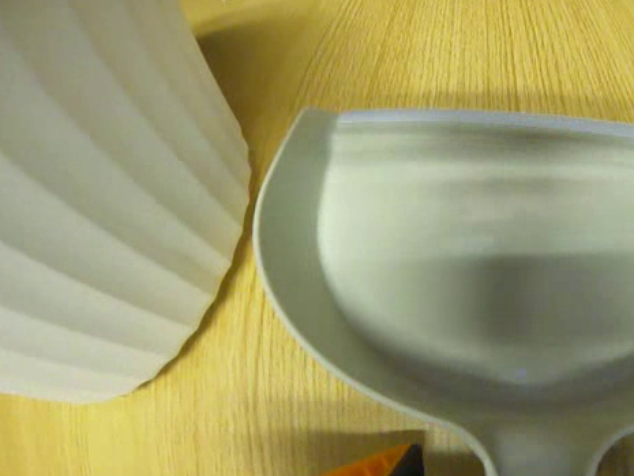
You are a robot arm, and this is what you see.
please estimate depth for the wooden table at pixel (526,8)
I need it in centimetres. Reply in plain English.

26.4 centimeters, roughly.

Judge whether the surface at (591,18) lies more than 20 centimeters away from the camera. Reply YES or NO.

YES

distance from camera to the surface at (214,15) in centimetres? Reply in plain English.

38.8 centimeters or so.

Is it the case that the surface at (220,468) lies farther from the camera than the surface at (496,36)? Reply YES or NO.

NO

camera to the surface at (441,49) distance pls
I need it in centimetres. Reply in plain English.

Somewhere near 26.3 centimeters.

